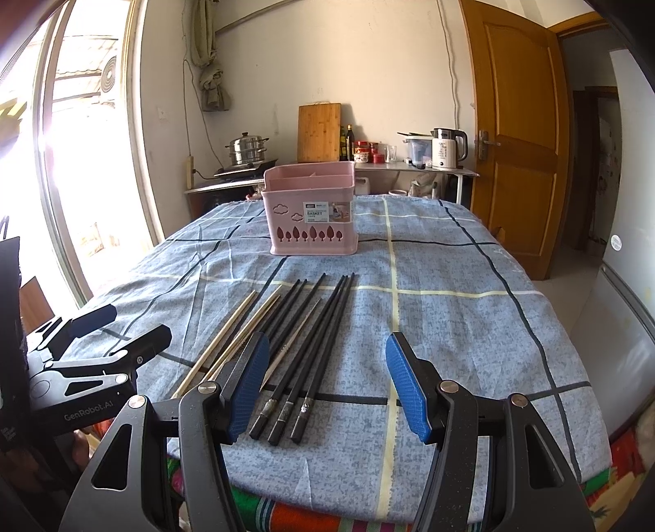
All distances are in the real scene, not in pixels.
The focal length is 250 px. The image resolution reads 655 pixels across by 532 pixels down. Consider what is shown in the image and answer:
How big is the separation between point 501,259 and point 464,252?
69 mm

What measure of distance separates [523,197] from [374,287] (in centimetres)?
159.1

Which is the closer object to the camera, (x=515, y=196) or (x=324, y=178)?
(x=324, y=178)

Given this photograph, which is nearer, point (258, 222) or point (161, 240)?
point (258, 222)

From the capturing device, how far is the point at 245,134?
144.5 cm

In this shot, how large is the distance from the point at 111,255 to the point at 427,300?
380.1 cm

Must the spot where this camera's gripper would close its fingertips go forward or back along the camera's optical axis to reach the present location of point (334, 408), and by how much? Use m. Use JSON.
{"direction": "forward", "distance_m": 0.049}

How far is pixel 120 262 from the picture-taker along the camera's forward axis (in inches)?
87.93

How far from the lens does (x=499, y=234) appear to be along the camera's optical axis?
1369mm

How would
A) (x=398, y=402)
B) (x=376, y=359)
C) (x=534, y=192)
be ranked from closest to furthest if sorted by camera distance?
(x=398, y=402)
(x=376, y=359)
(x=534, y=192)

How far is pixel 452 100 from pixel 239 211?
165.4 centimetres

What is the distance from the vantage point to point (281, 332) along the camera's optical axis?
26.1 cm

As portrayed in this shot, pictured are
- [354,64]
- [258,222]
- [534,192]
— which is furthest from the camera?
[354,64]

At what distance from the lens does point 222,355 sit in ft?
0.762

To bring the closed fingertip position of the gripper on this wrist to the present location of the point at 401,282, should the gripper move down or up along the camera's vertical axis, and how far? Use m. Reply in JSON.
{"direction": "up", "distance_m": 0.027}

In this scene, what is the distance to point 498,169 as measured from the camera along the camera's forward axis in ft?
3.817

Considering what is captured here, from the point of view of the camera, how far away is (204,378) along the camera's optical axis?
0.204m

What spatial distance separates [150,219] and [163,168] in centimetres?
34.2

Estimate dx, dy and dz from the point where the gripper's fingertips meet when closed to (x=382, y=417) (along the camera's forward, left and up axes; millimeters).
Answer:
(36, -42, -71)

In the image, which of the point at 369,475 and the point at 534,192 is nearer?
the point at 369,475

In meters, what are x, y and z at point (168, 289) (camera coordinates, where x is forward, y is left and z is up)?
(0.348, 0.253, -0.024)

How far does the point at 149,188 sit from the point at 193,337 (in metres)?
1.472

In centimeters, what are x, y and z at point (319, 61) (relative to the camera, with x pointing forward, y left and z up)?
(132.1, 4.2, 153.3)

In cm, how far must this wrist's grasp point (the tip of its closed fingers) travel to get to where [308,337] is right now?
12.4

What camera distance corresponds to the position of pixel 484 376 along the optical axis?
0.586 feet

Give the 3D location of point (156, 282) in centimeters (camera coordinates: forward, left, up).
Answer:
(37.1, 29.9, -1.3)

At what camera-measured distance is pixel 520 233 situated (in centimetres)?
132.1
